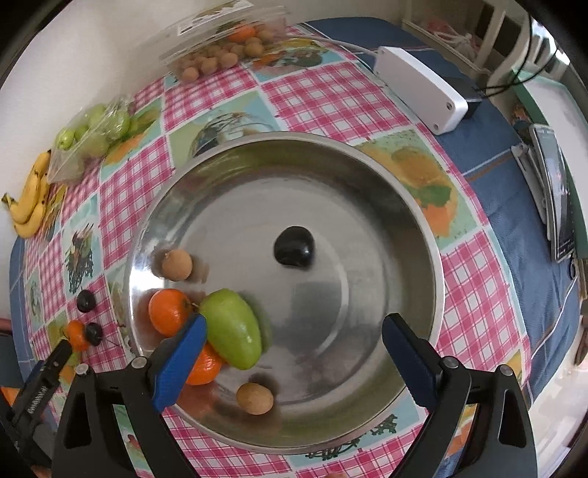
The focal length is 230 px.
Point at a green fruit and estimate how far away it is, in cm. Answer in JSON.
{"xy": [233, 329], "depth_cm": 12.7}
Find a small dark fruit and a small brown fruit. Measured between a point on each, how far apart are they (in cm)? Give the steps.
Small dark fruit: pixel (294, 244), depth: about 14.2 cm
Small brown fruit: pixel (254, 397), depth: about 12.7 cm
Offset in the image plane: about 10.6 cm
Depth offset = 14.2 - 12.7 = 1.5 cm
Straight-line distance = sqrt(offset in the image plane^2 + depth offset^2) = sqrt(10.6^2 + 1.5^2) = 10.7 cm
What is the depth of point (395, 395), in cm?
10.8
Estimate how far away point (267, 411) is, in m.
0.138
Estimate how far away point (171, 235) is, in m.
0.167
